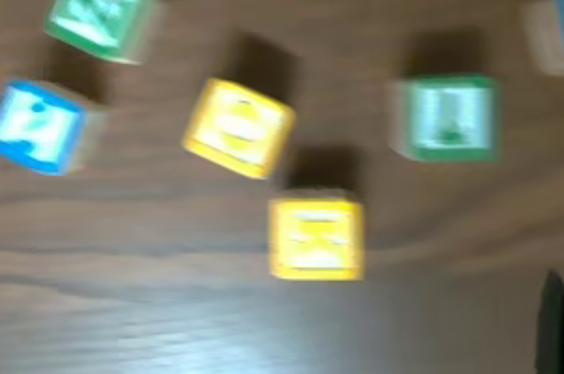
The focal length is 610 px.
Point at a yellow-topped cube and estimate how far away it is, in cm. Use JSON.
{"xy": [240, 126], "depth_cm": 23.1}
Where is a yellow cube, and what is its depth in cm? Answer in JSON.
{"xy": [315, 221], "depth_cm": 23.2}
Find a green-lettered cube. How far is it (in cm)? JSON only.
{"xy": [107, 10], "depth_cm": 23.2}
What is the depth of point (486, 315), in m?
0.259
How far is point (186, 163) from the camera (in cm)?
26.5
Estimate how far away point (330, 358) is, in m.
0.267
